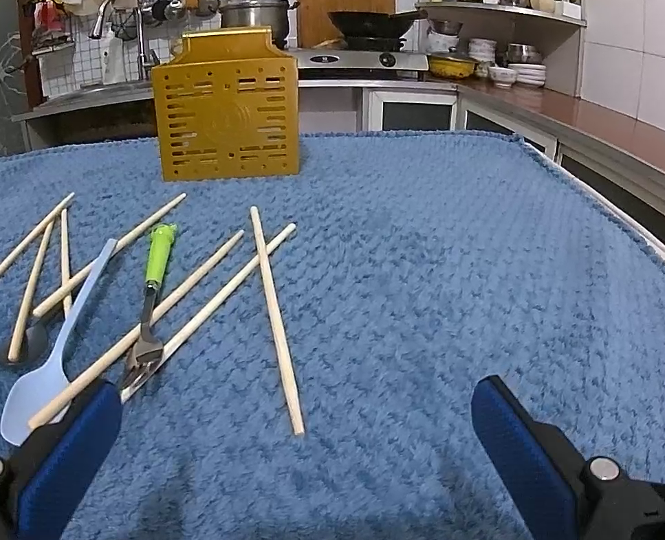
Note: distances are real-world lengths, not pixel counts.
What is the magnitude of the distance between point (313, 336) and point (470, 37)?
1.84 m

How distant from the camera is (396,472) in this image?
169 mm

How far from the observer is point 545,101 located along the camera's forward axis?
3.572 ft

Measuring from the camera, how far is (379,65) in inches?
49.73

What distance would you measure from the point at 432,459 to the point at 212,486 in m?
0.10

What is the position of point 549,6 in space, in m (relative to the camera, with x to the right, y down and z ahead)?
(0.842, -0.964, 1.205)

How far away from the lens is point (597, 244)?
356 mm

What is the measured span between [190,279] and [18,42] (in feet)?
6.77

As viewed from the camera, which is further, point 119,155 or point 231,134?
point 119,155

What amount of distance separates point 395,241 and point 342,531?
9.54 inches

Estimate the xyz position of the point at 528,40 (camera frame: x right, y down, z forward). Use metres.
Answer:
(0.901, -1.005, 1.543)

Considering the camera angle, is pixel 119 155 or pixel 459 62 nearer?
pixel 119 155

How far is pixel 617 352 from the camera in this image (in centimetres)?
23.3

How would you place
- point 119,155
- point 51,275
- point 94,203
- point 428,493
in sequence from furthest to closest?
1. point 119,155
2. point 94,203
3. point 51,275
4. point 428,493

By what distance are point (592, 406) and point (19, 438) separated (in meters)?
0.30

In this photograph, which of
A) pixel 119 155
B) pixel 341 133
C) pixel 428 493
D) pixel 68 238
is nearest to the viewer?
pixel 428 493

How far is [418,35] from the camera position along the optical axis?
63.31 inches

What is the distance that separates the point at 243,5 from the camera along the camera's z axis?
46.96 inches

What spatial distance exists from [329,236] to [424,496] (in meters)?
0.23

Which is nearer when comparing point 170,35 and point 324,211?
point 324,211

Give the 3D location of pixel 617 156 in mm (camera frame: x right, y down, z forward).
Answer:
(531, -201, 631)

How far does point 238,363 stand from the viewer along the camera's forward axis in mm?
222

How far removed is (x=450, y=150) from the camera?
0.57 m
